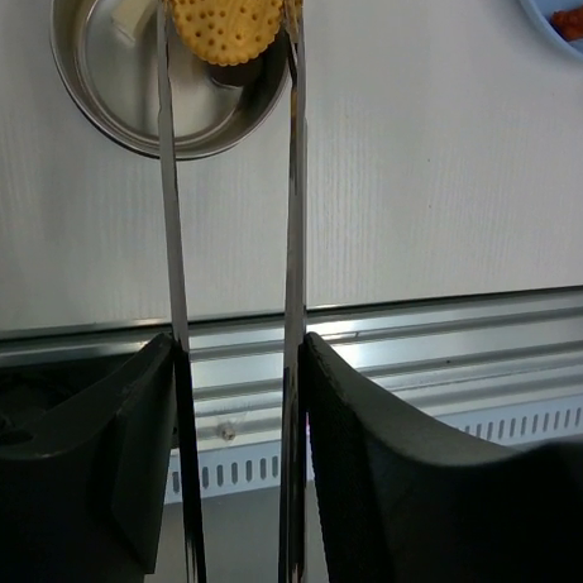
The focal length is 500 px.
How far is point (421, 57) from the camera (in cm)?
32.7
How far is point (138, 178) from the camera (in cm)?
30.7
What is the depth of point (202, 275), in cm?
33.0
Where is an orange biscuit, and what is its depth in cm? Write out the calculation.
Pixel: (225, 14)
Edge pixels: (175, 20), (280, 20)
Size in pixels = 280 − 175 = 105 px
Physical size ≈ 3.8 cm
Distance = focal length × physical size / size in pixels = 500 × 3.8 / 105 = 18.1 cm
